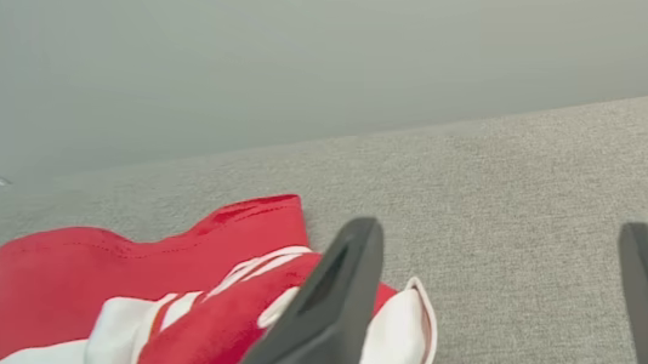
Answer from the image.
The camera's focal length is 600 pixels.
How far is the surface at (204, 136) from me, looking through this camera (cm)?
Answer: About 71.4cm from the camera.
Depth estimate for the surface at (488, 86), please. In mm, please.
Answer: Estimated at 569mm.
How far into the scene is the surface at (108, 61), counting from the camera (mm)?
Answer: Somewhere near 696mm.
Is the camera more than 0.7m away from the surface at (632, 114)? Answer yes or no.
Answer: no
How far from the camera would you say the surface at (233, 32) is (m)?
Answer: Its depth is about 0.627m.
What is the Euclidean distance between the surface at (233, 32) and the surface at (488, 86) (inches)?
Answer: My estimate is 10.1in.
